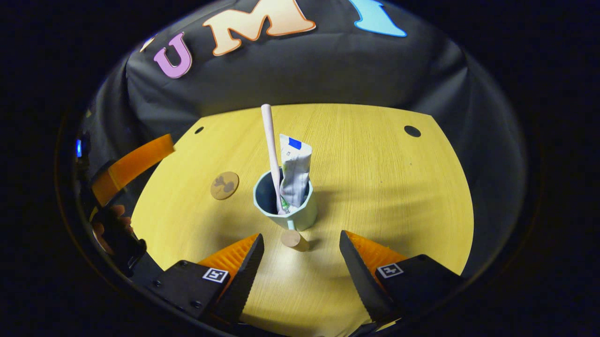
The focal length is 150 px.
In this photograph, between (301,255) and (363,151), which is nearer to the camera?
(301,255)

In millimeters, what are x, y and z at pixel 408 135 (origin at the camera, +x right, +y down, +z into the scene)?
(319, -125, 347)

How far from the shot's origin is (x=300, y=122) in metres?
0.46

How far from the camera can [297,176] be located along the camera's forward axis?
0.584ft

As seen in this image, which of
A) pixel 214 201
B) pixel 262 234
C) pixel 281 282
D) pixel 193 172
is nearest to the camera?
pixel 281 282

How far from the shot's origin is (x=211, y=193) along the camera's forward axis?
0.33 m

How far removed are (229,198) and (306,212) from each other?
0.707ft

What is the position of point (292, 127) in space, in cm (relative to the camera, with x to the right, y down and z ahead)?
(-2.7, -16.2, 45.3)

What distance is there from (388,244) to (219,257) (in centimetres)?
24.7

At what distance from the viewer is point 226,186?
1.110 feet

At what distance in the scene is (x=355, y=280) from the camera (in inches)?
3.15

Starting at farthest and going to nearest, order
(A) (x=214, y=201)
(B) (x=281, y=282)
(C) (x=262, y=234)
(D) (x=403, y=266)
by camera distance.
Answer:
(A) (x=214, y=201), (C) (x=262, y=234), (B) (x=281, y=282), (D) (x=403, y=266)

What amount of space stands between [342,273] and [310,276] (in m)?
0.05

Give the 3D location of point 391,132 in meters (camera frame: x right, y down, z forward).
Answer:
(0.263, -0.131, 0.365)

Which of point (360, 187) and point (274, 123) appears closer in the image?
point (360, 187)

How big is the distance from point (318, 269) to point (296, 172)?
18.3cm

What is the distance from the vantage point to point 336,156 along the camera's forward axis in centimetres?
34.3

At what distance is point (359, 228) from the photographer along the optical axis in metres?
0.23

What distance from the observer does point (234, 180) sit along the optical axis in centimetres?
34.5

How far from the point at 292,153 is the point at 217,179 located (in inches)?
11.61

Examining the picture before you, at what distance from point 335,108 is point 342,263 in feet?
1.74

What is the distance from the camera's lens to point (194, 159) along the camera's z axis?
0.45 meters
